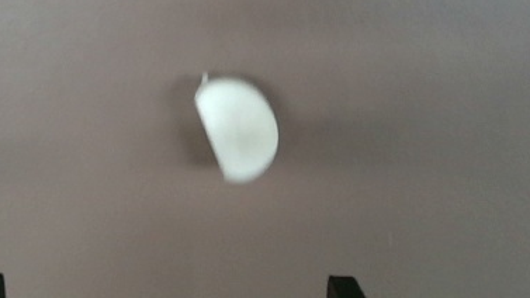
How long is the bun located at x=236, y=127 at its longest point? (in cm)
about 6.8 cm

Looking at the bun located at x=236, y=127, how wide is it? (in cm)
about 4.5 cm

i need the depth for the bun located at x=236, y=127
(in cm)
about 34.0 cm

